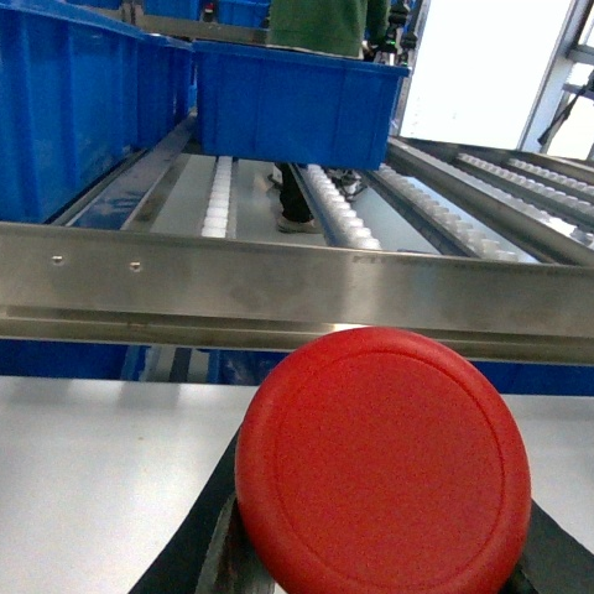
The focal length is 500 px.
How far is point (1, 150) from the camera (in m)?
0.347
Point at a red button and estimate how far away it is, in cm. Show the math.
Pixel: (384, 465)
Edges: (235, 460), (527, 460)
Size in pixels = 527 − 235 = 292 px
Real size ≈ 3.9 cm
Depth = focal length × real size ÷ size in pixels = 500 × 3.9 ÷ 292 = 6.7 cm
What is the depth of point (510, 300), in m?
0.427
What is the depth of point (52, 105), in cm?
41.2
